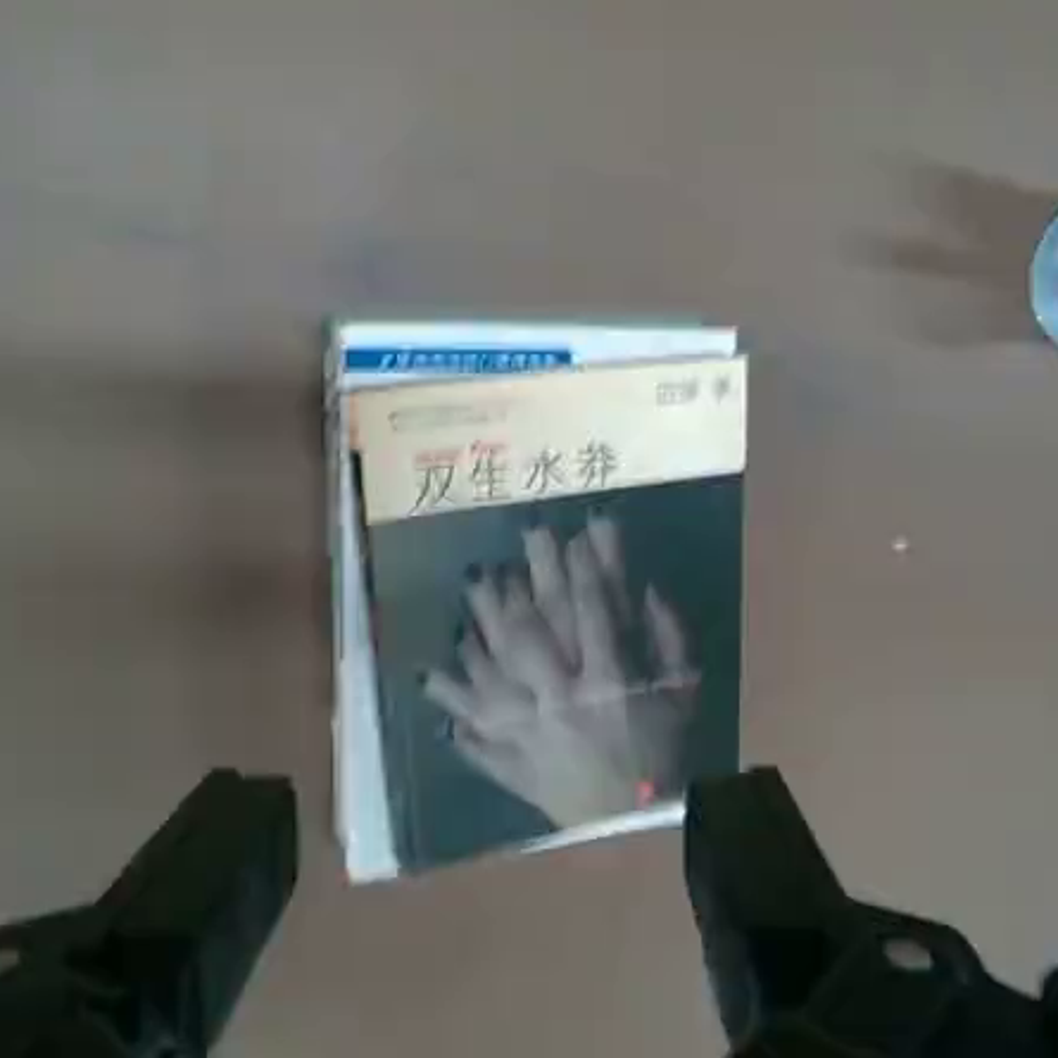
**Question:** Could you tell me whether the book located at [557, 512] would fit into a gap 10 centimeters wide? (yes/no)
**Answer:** No.

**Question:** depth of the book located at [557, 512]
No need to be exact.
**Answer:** 37 centimeters.

